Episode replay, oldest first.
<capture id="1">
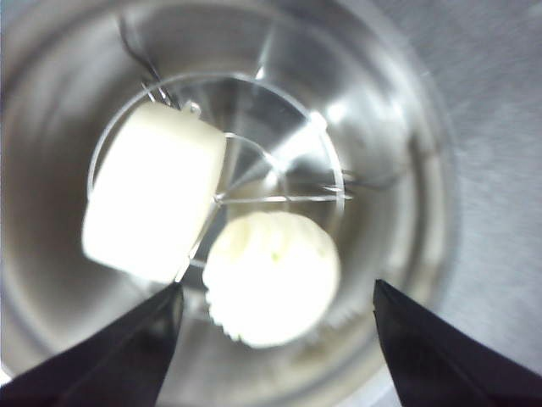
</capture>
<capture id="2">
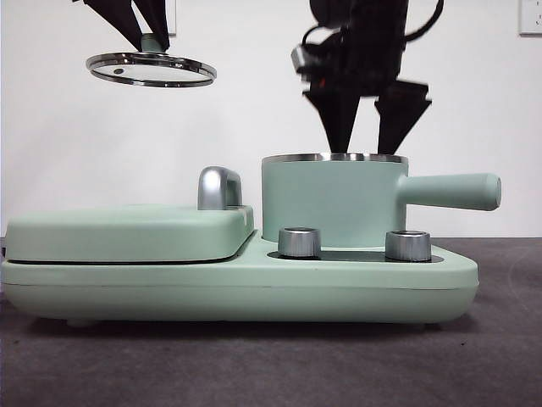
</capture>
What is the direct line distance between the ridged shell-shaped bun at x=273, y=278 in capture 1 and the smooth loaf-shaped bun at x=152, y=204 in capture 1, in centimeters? 5.0
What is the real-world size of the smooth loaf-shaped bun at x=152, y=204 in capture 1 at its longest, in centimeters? 6.4
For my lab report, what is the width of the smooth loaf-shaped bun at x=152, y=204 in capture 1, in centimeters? 4.0
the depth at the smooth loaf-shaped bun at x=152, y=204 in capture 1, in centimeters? 13.2
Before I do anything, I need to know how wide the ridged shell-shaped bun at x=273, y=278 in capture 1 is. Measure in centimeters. 5.2
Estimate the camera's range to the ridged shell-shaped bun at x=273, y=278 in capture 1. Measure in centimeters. 13.7
